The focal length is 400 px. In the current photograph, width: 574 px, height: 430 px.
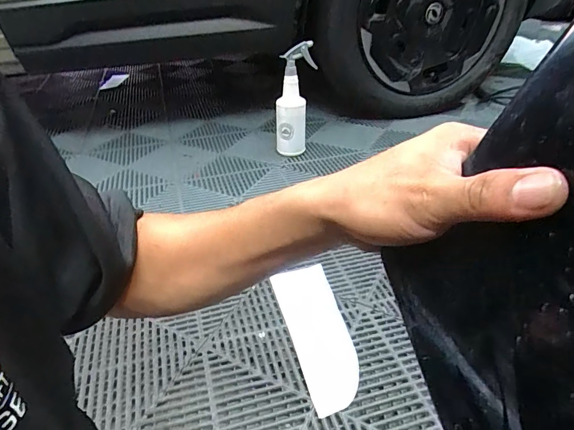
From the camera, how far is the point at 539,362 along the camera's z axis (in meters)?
0.168

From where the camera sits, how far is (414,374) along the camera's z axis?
595 millimetres

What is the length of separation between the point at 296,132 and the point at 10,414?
3.320 feet

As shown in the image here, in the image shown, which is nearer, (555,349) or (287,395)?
(555,349)

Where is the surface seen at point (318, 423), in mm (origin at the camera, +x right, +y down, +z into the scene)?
(41, 277, 535)

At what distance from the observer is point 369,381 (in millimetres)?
590

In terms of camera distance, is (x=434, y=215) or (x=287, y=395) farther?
(x=287, y=395)

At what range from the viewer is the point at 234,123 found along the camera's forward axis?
4.514 feet

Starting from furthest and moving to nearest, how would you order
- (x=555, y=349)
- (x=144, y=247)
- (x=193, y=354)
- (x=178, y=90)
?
1. (x=178, y=90)
2. (x=193, y=354)
3. (x=144, y=247)
4. (x=555, y=349)

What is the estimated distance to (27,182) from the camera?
23.0 centimetres

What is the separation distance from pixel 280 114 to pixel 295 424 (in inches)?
33.65

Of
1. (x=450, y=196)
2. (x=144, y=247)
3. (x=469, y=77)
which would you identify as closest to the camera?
(x=450, y=196)

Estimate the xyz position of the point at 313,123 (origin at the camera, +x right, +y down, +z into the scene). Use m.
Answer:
(0.094, -0.325, 1.420)

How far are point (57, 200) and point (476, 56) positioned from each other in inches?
55.06

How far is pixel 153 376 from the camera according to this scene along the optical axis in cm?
59.7

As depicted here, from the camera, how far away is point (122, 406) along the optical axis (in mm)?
557

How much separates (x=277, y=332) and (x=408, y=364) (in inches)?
8.15

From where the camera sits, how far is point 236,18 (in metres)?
1.200

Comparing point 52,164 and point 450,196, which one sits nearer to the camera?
point 450,196

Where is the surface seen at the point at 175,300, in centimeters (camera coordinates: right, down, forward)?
(-9.0, 6.8, 31.7)

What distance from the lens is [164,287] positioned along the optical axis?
1.033 ft

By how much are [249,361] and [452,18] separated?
49.17 inches

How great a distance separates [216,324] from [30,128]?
0.507 meters
